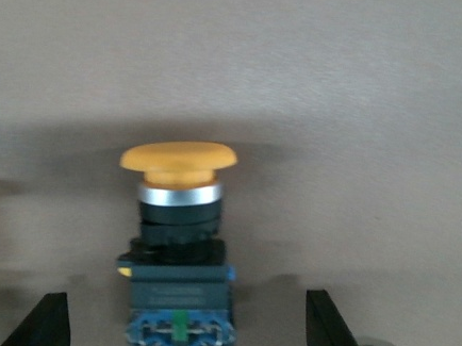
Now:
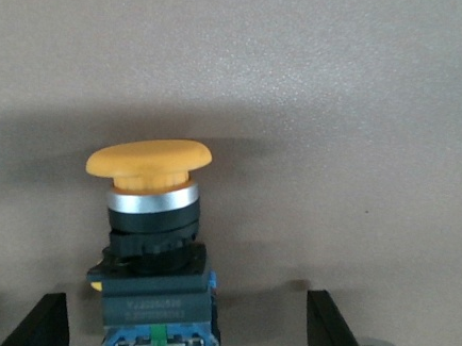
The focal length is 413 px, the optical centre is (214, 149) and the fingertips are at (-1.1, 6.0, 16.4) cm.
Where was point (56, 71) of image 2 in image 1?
[96, 75]
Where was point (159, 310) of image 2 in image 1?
[181, 297]
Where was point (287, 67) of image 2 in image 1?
[308, 80]
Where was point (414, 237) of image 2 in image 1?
[422, 245]
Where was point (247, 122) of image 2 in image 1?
[268, 130]
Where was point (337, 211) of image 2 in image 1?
[350, 216]
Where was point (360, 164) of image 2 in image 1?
[372, 173]
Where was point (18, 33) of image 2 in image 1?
[62, 38]
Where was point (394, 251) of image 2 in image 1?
[402, 257]
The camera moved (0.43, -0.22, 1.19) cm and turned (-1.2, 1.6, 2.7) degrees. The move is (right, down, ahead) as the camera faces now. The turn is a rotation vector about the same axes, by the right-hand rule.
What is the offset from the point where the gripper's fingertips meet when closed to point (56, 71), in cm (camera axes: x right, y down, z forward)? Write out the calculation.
In image 1: (96, 75)
Lens distortion: small
Corrected for the turn = (96, 75) rotated by (1.2, -1.6, -2.7) degrees = (79, 71)
Parallax in x = 79 − 56 = 23 px
Pixels from centre = 79 − 214 = -135 px
Depth = (focal length × move right − pixels from centre × move ahead) / parallax = (413 × 0.43 − (-135) × 1.19) / 23 = (177.59 − (-160.65)) / 23 = 338.24 / 23 = 14.7 cm
Right of the camera = (x − centre x) × depth / focal length = (56 − 214) × 14.7 / 413 = -5.6 cm
Down from the camera = (y − centre y) × depth / focal length = (71 − 149) × 14.7 / 413 = -2.8 cm
Offset = (right, down, depth) − fingertips = (-5.6, -2.8, 14.7) − (-1.1, 6.0, 16.4) = (-4.5, -8.8, -1.7) cm
Is that point where the fingertips would close? no
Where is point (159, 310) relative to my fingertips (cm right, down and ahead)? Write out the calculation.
In image 1: (181, 297)
Lens distortion: small
Corrected for the turn = (181, 297) rotated by (1.2, -1.6, -2.7) degrees = (176, 289)
Parallax in y = 289 − 310 = -21 px
Pixels from centre = 289 − 149 = 140 px
Depth = (focal length × move down − pixels from centre × move ahead) / parallax = (413 × (-0.22) − 140 × 1.19) / (-21) = (-90.86 − 166.6) / (-21) = -257.46 / (-21) = 12.3 cm
Right of the camera = (x − centre x) × depth / focal length = (159 − 214) × 12.3 / 413 = -1.6 cm
Down from the camera = (y − centre y) × depth / focal length = (310 − 149) × 12.3 / 413 = 4.8 cm
Offset = (right, down, depth) − fingertips = (-1.6, 4.8, 12.3) − (-1.1, 6.0, 16.4) = (-0.5, -1.2, -4.1) cm
Is that point where the fingertips would close? maybe
